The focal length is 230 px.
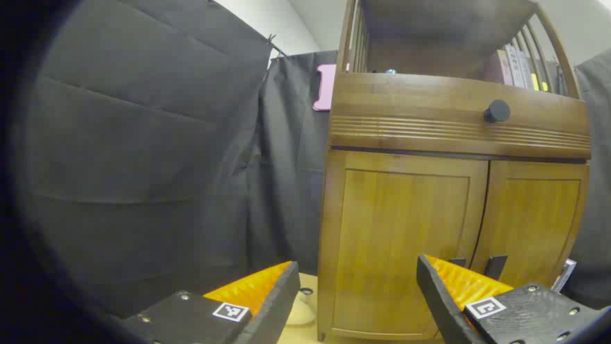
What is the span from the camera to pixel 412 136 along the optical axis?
38.4 cm

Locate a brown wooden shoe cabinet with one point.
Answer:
(455, 124)

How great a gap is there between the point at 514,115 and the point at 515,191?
7.35 inches

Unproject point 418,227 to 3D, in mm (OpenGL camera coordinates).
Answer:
(218, -132, -391)

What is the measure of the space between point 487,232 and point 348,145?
358 mm

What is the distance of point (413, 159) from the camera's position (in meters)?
0.39

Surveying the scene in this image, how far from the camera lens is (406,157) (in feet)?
1.29

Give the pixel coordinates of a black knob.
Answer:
(496, 111)

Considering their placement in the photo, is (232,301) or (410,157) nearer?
(232,301)

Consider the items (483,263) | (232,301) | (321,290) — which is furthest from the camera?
(321,290)

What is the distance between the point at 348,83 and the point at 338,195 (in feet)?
0.88

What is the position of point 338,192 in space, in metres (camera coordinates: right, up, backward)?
(0.066, -0.048, -0.446)

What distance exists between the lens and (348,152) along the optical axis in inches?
17.09

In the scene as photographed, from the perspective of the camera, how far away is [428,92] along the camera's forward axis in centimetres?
37.5

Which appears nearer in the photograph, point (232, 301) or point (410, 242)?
point (232, 301)

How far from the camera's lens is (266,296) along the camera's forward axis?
0.338 ft

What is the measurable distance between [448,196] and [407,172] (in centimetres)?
10.3

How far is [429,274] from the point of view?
0.11m

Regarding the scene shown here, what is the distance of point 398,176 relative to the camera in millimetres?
404
